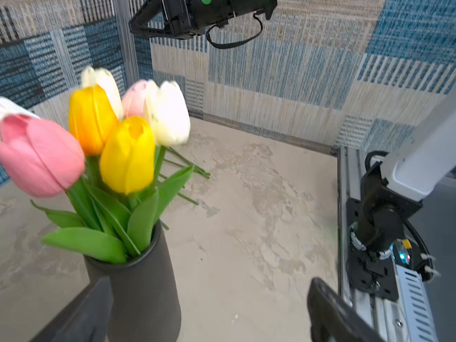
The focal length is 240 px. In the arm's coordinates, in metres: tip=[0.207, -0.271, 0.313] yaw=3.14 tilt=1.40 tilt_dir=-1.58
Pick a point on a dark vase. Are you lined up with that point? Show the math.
Dark vase: pixel (143, 300)
Going straight down, the gripper lands: below the picture
Error right in the picture ≈ -0.057 m
Error up in the picture ≈ 0.060 m
Picture right, in the arm's axes = (cos(yaw), sin(yaw)) = (cos(3.14), sin(3.14)) = (-1.000, 0.002)
Picture up, in the arm's axes = (-sin(yaw), cos(yaw)) = (-0.002, -1.000)
Move = error right × picture right + error up × picture up = -0.057 × (-1.000, 0.002) + 0.060 × (-0.002, -1.000) = (0.057, -0.060) m
Goal = tip + move = (0.207, -0.271) + (0.057, -0.060) = (0.264, -0.331) m
Length of the move = √(0.057² + (-0.060)²) = 0.083 m
Lined up (within 0.02 m)? 0.083 ≥ 0.02, so no
